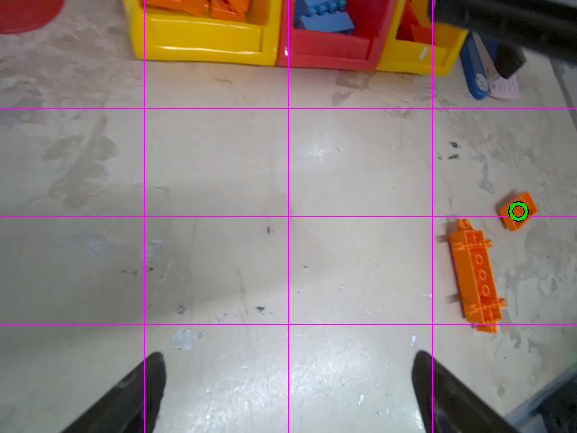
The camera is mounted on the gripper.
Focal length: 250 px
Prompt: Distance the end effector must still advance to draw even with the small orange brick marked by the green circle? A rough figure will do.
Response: approx. 10 inches

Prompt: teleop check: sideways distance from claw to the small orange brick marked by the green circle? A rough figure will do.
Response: right: 13 inches

